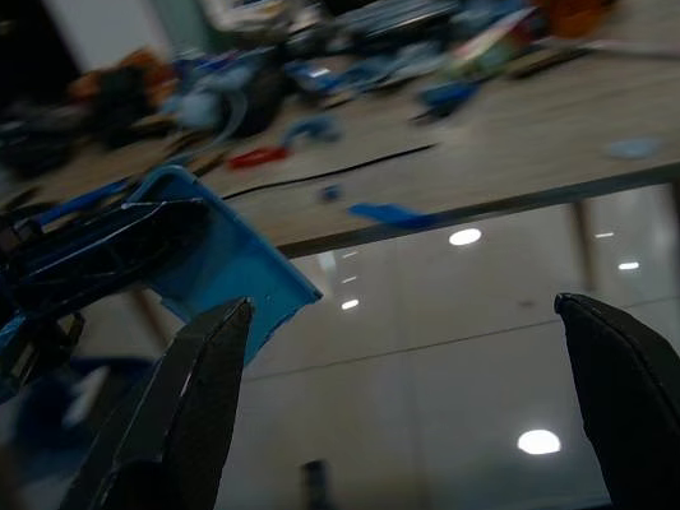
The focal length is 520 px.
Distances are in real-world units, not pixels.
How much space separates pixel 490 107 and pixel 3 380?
0.44 meters

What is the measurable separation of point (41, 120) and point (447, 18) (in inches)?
23.51

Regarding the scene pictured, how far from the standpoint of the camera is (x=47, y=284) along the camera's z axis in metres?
0.24

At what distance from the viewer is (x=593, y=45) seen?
0.54m

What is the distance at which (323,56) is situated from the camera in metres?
0.70

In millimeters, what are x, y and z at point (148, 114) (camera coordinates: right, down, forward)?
(-277, -205, 756)

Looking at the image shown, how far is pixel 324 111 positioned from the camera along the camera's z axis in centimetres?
58.6

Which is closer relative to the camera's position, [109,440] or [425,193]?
[109,440]

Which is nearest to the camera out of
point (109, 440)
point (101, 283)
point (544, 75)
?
point (109, 440)

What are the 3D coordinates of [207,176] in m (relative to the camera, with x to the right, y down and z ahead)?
(-0.133, -0.079, 0.523)

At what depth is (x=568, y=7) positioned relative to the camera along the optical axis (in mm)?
560

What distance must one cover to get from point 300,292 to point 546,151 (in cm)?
24.3

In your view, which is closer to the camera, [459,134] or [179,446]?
[179,446]

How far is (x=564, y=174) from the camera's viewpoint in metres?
0.37

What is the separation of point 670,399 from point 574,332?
0.03 metres

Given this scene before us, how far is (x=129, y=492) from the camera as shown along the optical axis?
0.224 ft

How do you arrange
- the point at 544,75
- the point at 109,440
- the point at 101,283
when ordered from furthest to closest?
the point at 544,75 → the point at 101,283 → the point at 109,440

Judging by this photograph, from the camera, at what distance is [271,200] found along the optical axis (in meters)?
0.45

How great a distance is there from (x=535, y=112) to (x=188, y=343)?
0.45 meters

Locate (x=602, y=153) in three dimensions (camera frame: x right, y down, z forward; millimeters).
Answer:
(200, -77, 382)

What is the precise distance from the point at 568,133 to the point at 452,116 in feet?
0.39

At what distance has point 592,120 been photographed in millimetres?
425

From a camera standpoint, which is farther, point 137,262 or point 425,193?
point 425,193
